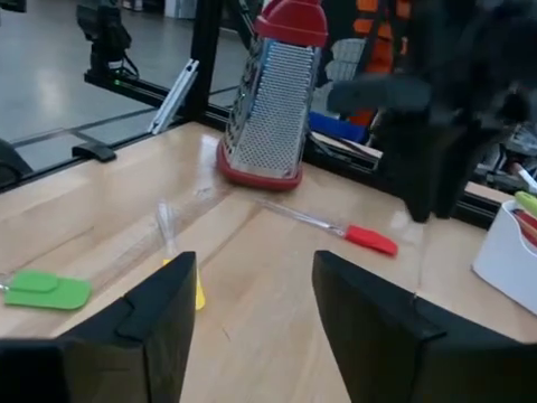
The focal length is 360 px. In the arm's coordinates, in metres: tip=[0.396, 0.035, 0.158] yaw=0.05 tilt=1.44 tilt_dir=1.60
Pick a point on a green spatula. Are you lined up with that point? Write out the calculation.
Green spatula: pixel (34, 289)
Spot straight below the gripper: below the picture
Error right in the picture: about -0.128 m
Error up in the picture: about 0.129 m
Picture right, in the arm's axes = (cos(yaw), sin(yaw)) = (cos(0.05), sin(0.05)) = (0.999, 0.050)
Picture up, in the arm's axes = (-sin(yaw), cos(yaw)) = (-0.050, 0.999)
Move = error right * picture right + error up * picture up = -0.128 * (0.999, 0.050) + 0.129 * (-0.050, 0.999) = (-0.134, 0.122) m
New position = tip + move = (0.396, 0.035) + (-0.134, 0.122) = (0.262, 0.157) m
Length of the move = sqrt((-0.134)^2 + 0.122^2) = 0.181 m
Lined up (within 0.02 m)? 0.181 >= 0.02, so no
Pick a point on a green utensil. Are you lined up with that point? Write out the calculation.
Green utensil: pixel (534, 206)
Spot straight below the gripper: below the picture
Error right in the picture: about 0.346 m
Error up in the picture: about 0.257 m
Picture right, in the arm's axes = (cos(yaw), sin(yaw)) = (cos(0.05), sin(0.05)) = (0.999, 0.050)
Picture up, in the arm's axes = (-sin(yaw), cos(yaw)) = (-0.050, 0.999)
Move = error right * picture right + error up * picture up = 0.346 * (0.999, 0.050) + 0.257 * (-0.050, 0.999) = (0.333, 0.274) m
New position = tip + move = (0.396, 0.035) + (0.333, 0.274) = (0.729, 0.309) m
Length of the move = sqrt(0.333^2 + 0.274^2) = 0.431 m
Lined up (within 0.02 m)? 0.431 >= 0.02, so no
